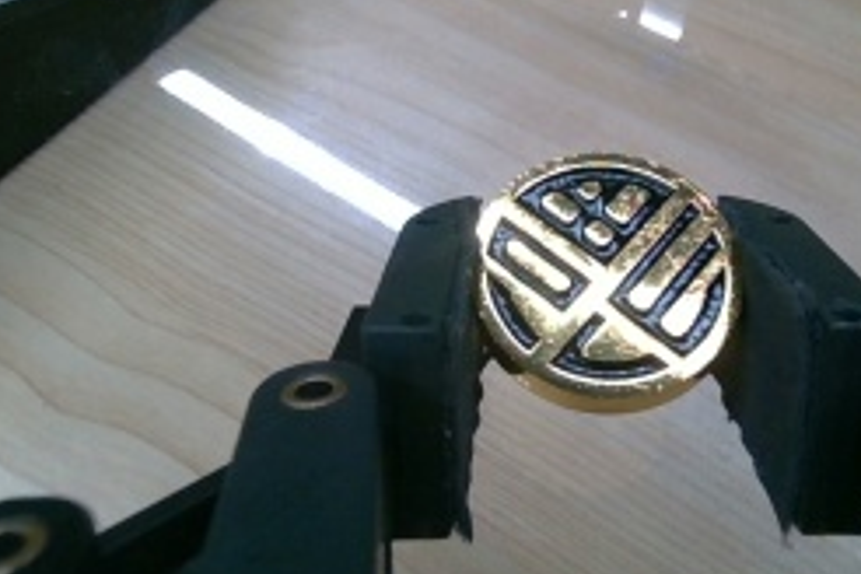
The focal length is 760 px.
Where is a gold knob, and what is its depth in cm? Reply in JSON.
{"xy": [607, 288], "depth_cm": 8.8}
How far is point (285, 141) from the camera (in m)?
0.22
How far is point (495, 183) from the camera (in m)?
0.21
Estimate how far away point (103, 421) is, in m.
0.18
